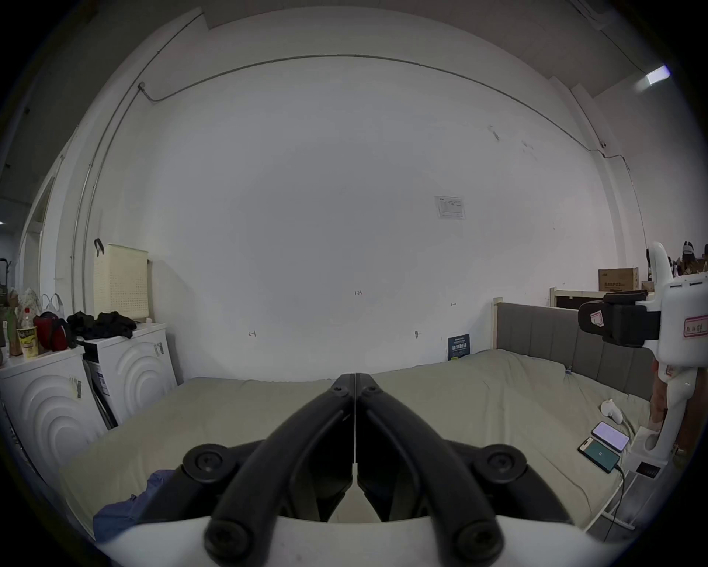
Query: What's the distance from my viewpoint to pixel (285, 116) (millimetres)? No need to be exact.
Result: 1160 millimeters
Query: How far off is pixel (354, 369) from whoever took this picture (millimetres)? No need to be exact.
Result: 1182 millimeters
Query: Find the distance between pixel (261, 360) and pixel (414, 208). (Unit: millimetres) No need to be exact.
Result: 1335 millimeters
Query: Give the depth of pixel (295, 303) relative to the camera. (Unit: millimetres) No need to be exact.
Result: 1159 millimeters
Query: Is pixel (205, 410) or pixel (414, 208) the nearer one?
Result: Pixel (205, 410)
Query: Does pixel (533, 237) fall at a range of less than 950 millimeters from the camera? Yes or no?
Result: No
Query: What depth does the camera see pixel (261, 360) at (millimetres)? No need to be exact.
Result: 1127 millimeters
